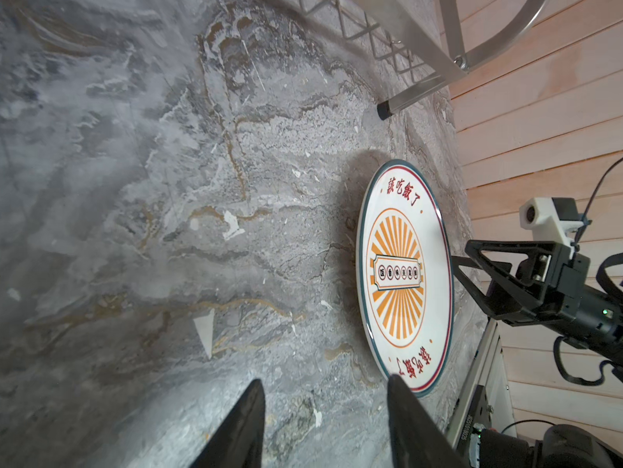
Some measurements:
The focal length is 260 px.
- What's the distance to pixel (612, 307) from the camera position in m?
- 0.234 meters
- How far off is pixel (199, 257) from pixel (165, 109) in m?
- 0.063 meters
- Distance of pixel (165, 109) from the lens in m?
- 0.120 meters
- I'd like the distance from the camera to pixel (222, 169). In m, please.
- 0.137 meters
